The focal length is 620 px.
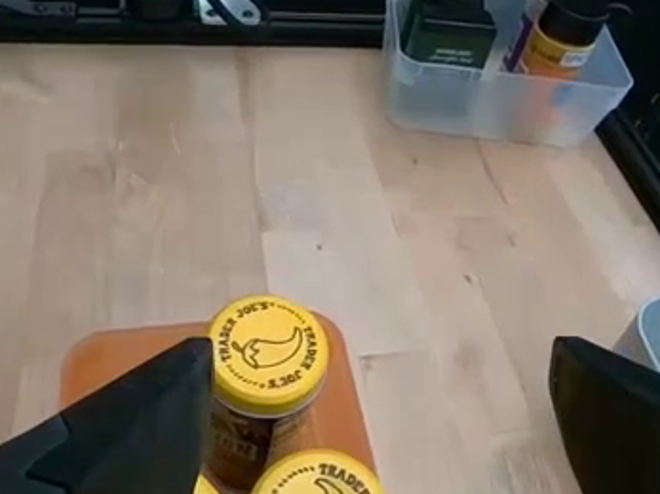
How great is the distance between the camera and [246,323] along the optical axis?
240 mm

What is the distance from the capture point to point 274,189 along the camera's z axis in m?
0.438

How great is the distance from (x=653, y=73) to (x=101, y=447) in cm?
161.6

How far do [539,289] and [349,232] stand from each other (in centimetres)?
13.4

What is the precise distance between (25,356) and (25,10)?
299 millimetres

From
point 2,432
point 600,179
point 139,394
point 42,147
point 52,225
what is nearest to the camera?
point 139,394

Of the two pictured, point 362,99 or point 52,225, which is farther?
point 362,99

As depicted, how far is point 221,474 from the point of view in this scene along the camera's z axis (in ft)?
0.926

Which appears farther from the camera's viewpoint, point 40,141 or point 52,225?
point 40,141

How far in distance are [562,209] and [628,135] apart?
10.1 centimetres

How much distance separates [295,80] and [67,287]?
10.16 inches

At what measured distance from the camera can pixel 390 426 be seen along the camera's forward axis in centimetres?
34.0

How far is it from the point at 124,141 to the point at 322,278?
180 millimetres

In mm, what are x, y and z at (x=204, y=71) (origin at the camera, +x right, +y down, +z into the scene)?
(-104, -145, 510)

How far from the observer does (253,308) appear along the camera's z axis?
24.5 centimetres

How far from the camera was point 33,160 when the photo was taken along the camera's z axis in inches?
16.59

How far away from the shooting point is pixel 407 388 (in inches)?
13.98

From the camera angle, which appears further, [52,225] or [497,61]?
[497,61]

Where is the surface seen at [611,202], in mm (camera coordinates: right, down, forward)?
(219, -35, 480)

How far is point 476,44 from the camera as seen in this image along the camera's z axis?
457 millimetres

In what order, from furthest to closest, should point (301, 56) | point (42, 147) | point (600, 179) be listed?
1. point (301, 56)
2. point (600, 179)
3. point (42, 147)

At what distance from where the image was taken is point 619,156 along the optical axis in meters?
0.506

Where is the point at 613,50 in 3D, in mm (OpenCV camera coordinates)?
(230, -160, 502)
